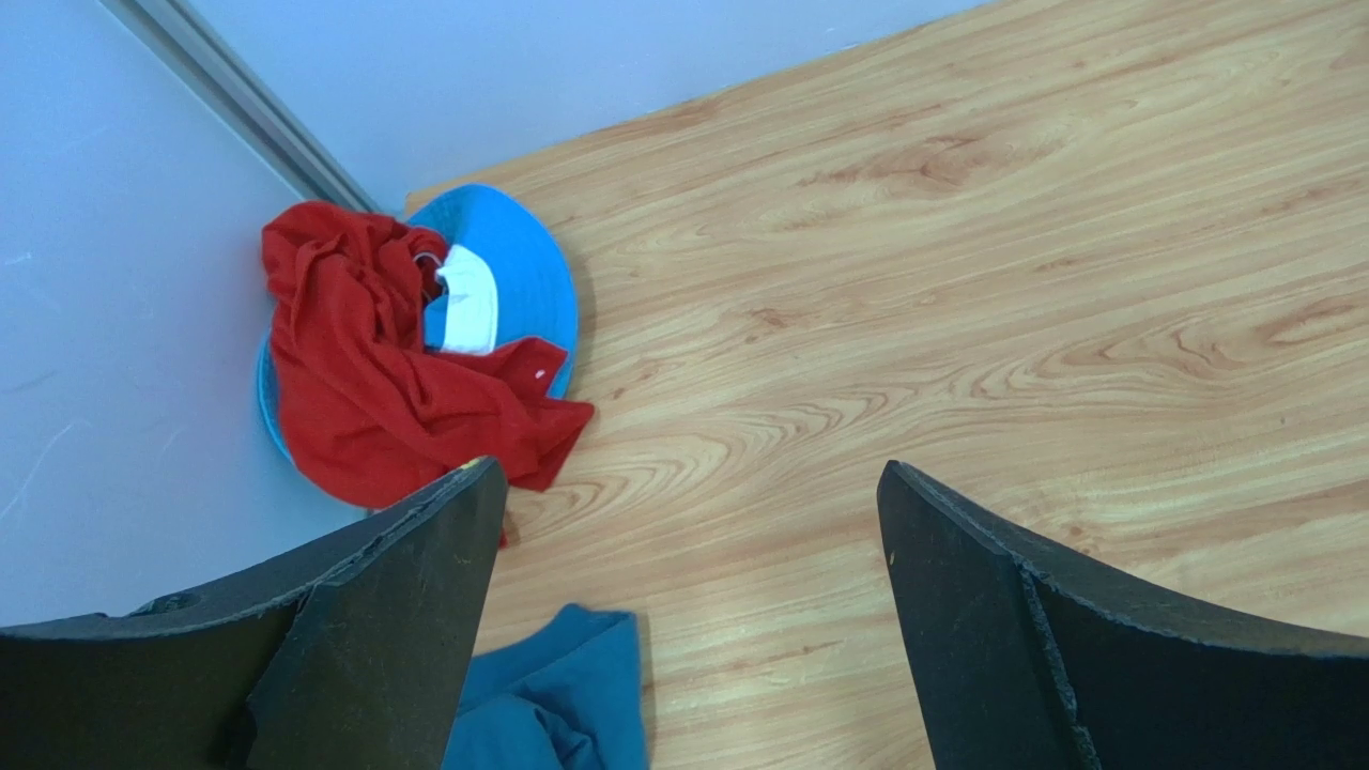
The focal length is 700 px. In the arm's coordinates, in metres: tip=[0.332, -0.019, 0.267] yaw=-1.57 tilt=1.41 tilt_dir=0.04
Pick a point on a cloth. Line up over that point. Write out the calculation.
Cloth: at (549, 714)
Spot straight below the gripper: (822, 669)
Offset right in the picture ≈ -0.139 m
Offset up in the picture ≈ -0.022 m
Picture right, in the arm's axes = (cos(yaw), sin(yaw)) = (cos(-1.57), sin(-1.57)) = (0.001, -1.000)
Picture up, in the arm's axes = (-sin(yaw), cos(yaw)) = (1.000, 0.001)
Move = offset right · picture right + offset up · picture up = -0.139 · (0.001, -1.000) + (-0.022) · (1.000, 0.001) = (-0.022, 0.139) m
Target = tip + move = (0.332, -0.019) + (-0.022, 0.139) = (0.310, 0.120) m
Distance to move = √((-0.022)² + 0.139²) = 0.141 m
Already lined up (within 0.02 m)? 0.141 ≥ 0.02, so no
